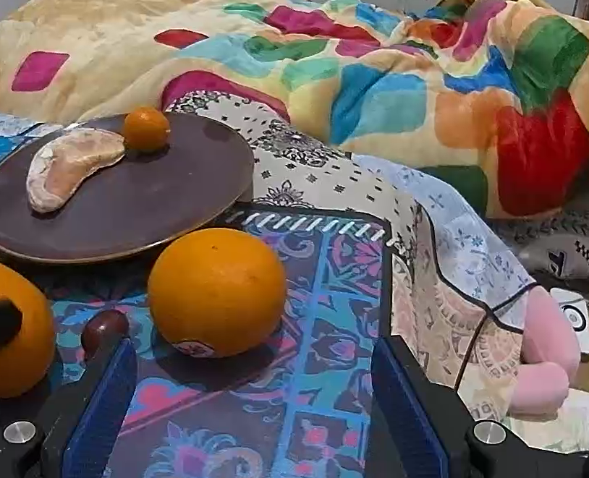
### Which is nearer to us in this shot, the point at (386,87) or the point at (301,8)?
The point at (386,87) is the nearer one.

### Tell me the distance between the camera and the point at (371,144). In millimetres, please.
Maybe 497 millimetres.

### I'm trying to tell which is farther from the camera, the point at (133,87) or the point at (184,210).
The point at (133,87), I'd say.

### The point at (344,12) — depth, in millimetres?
Roughly 913 millimetres from the viewpoint.

